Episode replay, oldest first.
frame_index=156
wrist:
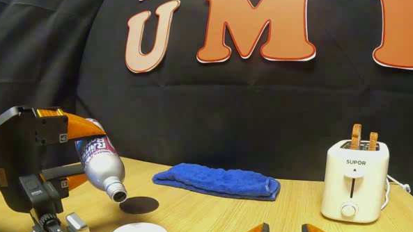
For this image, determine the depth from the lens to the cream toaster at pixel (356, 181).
29.3 cm
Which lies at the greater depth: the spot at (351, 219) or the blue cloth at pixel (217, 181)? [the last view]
the blue cloth at pixel (217, 181)
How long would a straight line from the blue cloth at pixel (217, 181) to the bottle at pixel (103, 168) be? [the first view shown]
35.2 cm
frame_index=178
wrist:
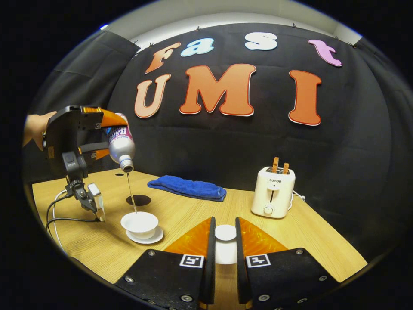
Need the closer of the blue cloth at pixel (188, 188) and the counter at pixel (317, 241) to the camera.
the counter
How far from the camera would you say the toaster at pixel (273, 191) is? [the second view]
34.2 cm
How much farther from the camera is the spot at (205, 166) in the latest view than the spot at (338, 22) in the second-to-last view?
21.2 cm
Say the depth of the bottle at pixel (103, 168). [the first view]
30.0 cm
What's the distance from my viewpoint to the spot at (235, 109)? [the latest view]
55.2 cm
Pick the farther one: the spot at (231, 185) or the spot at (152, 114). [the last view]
the spot at (152, 114)
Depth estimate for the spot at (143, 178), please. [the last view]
71.2 cm
